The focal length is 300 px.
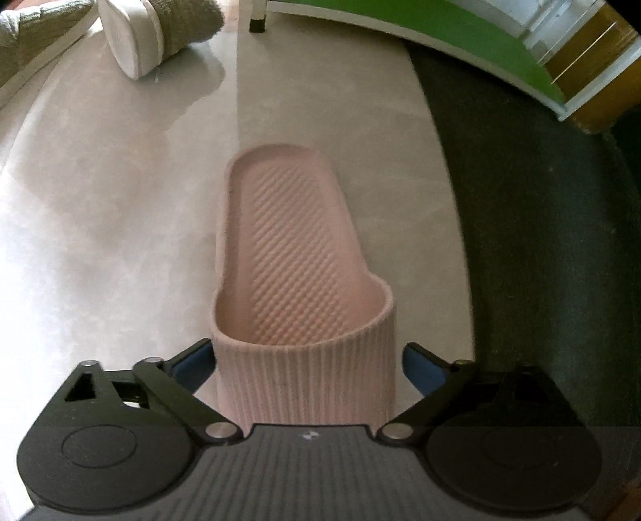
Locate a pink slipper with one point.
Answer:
(297,261)

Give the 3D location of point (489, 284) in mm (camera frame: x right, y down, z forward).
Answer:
(147, 4, 231)

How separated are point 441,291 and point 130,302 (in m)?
0.222

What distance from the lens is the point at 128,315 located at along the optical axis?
0.165m

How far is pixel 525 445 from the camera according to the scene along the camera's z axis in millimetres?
45

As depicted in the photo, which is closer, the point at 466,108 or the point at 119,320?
the point at 119,320

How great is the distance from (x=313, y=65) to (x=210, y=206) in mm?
177

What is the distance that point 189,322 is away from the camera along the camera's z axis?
17.4 cm

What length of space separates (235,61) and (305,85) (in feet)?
0.245

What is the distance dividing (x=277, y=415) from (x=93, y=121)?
0.274m

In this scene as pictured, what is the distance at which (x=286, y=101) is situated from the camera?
220 millimetres

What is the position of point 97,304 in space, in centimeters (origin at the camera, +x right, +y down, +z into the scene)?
(-15.0, 1.6, 16.0)

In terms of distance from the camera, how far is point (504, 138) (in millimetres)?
280

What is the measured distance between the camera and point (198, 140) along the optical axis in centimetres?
19.7

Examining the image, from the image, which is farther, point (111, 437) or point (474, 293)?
point (474, 293)

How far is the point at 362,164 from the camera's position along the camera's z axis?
8.77 inches

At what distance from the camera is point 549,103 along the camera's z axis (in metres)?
0.300

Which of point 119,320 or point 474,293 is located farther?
point 474,293
